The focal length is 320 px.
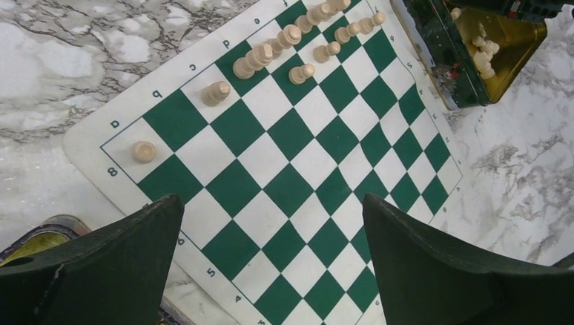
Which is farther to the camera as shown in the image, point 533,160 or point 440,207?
point 533,160

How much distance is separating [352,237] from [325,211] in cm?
4.6

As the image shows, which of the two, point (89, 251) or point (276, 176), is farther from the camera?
point (276, 176)

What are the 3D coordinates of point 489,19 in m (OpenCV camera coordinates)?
(0.282, -0.199, 0.442)

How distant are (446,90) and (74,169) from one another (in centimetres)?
39.4

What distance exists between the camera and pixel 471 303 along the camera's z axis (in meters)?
0.062

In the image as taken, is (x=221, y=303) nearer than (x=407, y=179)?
Yes

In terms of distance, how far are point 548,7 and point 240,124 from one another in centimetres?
34.4

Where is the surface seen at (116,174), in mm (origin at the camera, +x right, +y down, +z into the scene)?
(-126, 8, 237)

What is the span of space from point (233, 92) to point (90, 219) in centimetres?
14.7

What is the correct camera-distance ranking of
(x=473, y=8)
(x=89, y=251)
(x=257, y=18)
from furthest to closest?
(x=473, y=8) → (x=257, y=18) → (x=89, y=251)

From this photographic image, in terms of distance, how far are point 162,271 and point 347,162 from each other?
24.2 cm

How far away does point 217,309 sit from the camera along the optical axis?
273mm

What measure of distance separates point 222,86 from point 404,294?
0.605 ft

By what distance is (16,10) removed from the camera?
0.689ft

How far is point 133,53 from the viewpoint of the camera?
242 millimetres

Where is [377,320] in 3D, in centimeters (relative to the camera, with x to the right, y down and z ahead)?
(10.0, 17.6, 35.7)

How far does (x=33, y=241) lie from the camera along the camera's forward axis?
17.2 cm

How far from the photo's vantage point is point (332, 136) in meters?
0.325

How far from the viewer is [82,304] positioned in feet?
0.245

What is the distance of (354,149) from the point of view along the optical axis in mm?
338

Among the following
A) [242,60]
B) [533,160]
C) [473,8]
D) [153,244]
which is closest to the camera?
[153,244]

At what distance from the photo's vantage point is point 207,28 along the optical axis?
268 mm
